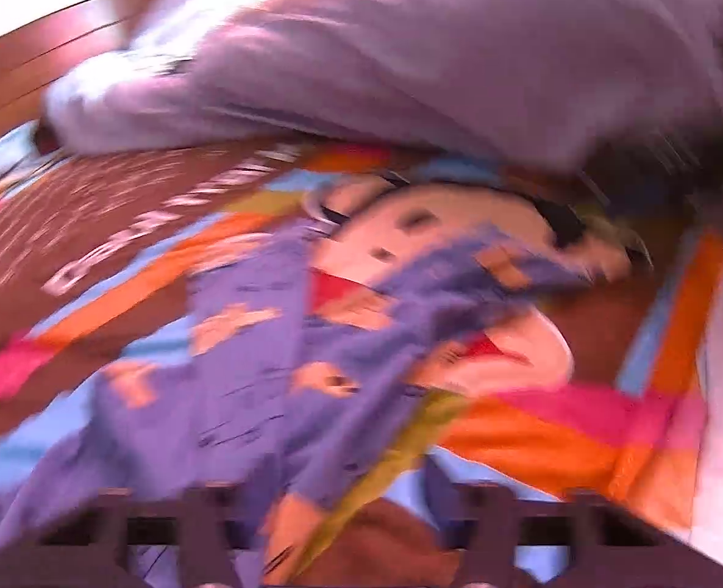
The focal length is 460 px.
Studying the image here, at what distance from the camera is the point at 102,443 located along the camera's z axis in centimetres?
22.4

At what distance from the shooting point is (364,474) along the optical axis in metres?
0.20

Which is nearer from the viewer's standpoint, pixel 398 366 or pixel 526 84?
pixel 398 366

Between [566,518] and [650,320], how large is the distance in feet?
0.77

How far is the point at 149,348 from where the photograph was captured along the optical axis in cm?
32.5

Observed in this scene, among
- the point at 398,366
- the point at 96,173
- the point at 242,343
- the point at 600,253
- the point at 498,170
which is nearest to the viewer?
the point at 398,366

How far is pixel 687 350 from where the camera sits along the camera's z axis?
0.742 feet

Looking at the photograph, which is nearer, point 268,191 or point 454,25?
point 454,25

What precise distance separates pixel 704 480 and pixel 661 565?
162 millimetres

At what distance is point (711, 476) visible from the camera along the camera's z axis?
0.16 meters

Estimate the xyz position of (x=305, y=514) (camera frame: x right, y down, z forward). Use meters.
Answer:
(-0.024, 0.094, 0.178)

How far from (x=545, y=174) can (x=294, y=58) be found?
0.36 meters

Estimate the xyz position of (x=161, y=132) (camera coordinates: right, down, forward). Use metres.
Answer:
(-0.392, -0.334, 0.808)

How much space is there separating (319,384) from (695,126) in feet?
1.34

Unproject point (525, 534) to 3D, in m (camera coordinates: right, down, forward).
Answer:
(0.032, 0.045, 0.075)

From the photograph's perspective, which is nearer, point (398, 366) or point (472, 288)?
point (398, 366)

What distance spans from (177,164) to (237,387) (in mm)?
583

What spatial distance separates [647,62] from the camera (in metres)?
0.31

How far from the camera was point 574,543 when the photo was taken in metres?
0.07

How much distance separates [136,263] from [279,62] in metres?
0.35

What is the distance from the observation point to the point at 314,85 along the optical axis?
1.875 ft

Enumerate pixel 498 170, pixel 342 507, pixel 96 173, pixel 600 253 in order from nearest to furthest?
pixel 342 507 < pixel 600 253 < pixel 498 170 < pixel 96 173

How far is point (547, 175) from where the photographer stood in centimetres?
46.5
